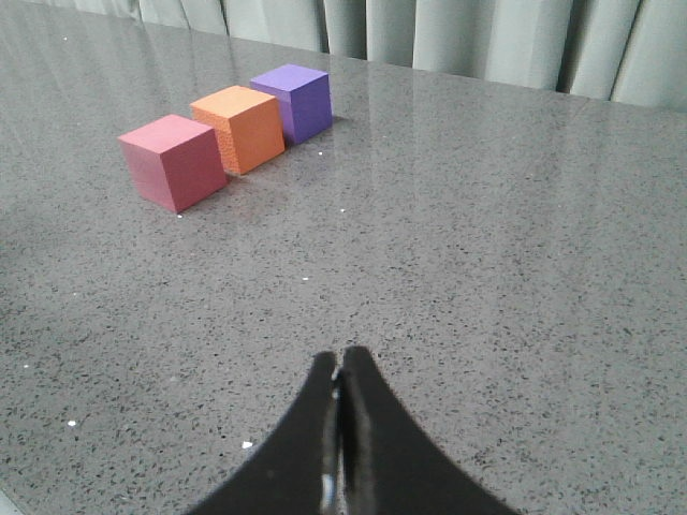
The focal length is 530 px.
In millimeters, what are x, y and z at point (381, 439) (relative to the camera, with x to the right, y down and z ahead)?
(6, 29, 79)

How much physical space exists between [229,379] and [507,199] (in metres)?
0.278

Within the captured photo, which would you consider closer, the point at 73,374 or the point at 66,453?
the point at 66,453

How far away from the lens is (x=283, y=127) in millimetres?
558

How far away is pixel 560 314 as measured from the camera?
343 millimetres

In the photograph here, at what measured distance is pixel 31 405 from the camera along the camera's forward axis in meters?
0.312

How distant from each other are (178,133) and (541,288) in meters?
0.321

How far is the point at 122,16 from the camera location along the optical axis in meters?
1.060

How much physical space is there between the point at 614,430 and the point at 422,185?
0.869 ft

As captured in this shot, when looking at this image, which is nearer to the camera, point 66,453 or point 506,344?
point 66,453

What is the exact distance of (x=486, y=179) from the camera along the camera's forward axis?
483 millimetres

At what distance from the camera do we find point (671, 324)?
0.331 metres

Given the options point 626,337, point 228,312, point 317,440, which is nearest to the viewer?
point 317,440

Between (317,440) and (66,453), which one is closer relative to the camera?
(317,440)

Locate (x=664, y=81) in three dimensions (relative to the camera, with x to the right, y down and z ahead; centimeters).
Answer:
(34.6, -17.5, 56.8)

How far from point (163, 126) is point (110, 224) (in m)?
0.099

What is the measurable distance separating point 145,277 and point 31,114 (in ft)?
1.362

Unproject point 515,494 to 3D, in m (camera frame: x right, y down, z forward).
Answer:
(0.083, 0.118, 0.253)

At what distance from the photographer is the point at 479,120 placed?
0.583 metres

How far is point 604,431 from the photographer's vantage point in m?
0.276

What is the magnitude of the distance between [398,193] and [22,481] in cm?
33.9

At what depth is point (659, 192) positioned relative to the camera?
0.449 meters

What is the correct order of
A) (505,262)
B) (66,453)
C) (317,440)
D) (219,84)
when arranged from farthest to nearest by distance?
(219,84) > (505,262) > (66,453) > (317,440)
